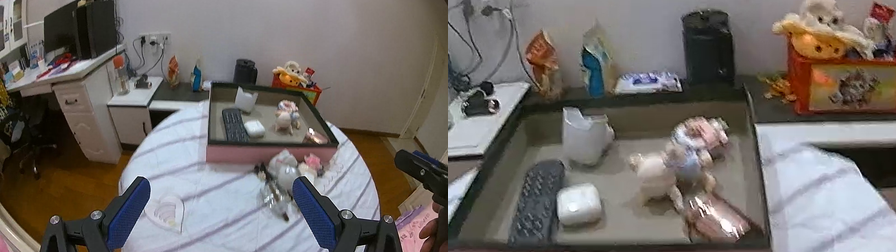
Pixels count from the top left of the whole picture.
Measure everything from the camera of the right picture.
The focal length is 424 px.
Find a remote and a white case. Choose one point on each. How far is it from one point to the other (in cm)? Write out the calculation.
Remote: at (535, 201), depth ≈ 41.8 cm
White case: at (577, 205), depth ≈ 40.0 cm
Offset across the image ≈ 4.6 cm
Depth offset = 41.8 - 40.0 = 1.8 cm
Distance = √(offset across the image² + depth offset²) = √(4.6² + 1.8²) = 4.9 cm
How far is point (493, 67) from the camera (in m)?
1.341
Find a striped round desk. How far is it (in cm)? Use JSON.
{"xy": [822, 247], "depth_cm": 34.1}
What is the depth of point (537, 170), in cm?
45.5
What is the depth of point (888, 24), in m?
1.026
